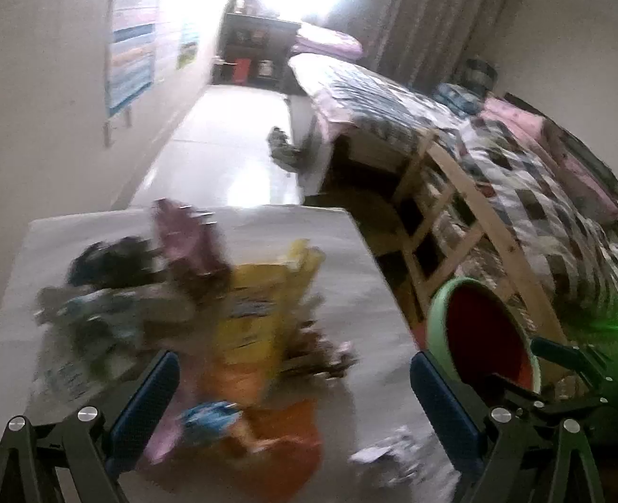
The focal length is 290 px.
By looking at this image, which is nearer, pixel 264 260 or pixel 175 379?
pixel 175 379

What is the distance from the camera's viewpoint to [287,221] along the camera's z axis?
0.444 m

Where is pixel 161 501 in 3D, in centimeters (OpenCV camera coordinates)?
(-12.4, 21.1, 15.5)

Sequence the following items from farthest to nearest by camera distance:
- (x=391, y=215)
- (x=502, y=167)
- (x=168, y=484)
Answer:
(x=391, y=215) → (x=502, y=167) → (x=168, y=484)

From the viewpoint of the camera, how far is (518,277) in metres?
0.467

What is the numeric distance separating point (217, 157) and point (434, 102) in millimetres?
1554

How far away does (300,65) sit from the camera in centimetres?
177.3

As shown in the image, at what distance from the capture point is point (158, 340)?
23.3cm

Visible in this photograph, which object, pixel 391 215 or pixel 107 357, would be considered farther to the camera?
pixel 391 215

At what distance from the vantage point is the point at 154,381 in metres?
0.081

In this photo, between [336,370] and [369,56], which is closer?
[336,370]

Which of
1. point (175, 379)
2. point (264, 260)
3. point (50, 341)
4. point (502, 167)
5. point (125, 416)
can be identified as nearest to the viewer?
point (125, 416)

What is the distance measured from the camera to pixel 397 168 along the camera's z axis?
96.7 cm

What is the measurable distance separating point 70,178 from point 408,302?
3.428ft

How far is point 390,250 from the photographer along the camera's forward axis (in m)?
0.908

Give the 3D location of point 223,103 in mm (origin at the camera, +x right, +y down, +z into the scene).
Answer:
(-629, -1129, 1938)

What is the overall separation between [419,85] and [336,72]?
1.782 metres

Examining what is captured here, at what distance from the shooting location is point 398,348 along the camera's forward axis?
1.114 feet

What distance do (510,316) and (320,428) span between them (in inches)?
15.57

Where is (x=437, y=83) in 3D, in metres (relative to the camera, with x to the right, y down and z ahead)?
(1.417, -1.870, 2.613)

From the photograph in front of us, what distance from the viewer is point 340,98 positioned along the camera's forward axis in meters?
0.971

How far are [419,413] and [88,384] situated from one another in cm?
34.3

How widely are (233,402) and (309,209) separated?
0.338 metres
